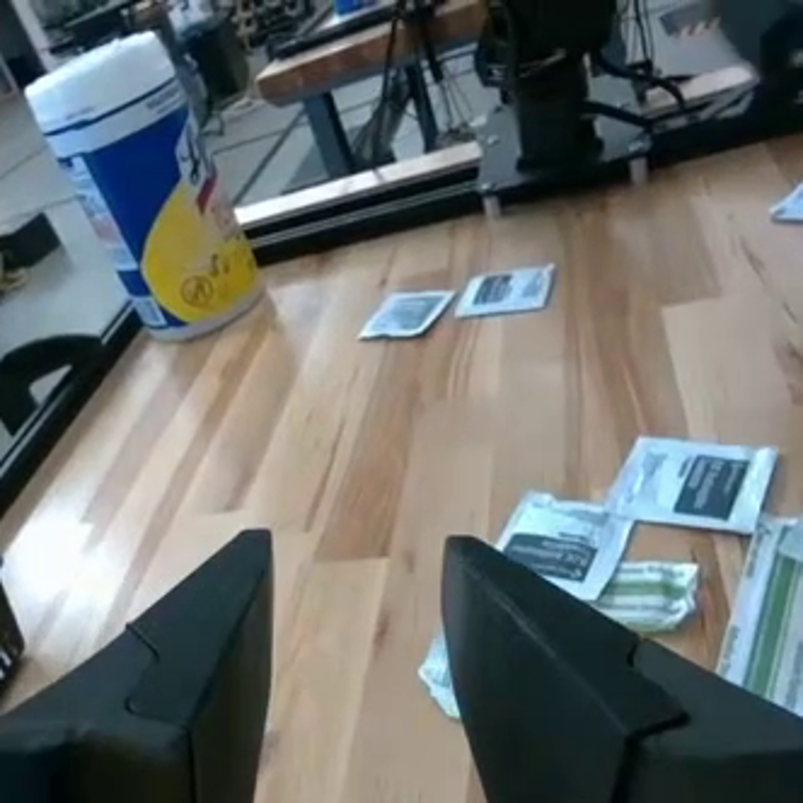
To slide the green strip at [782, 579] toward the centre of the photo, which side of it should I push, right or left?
right
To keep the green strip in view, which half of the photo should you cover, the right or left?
left
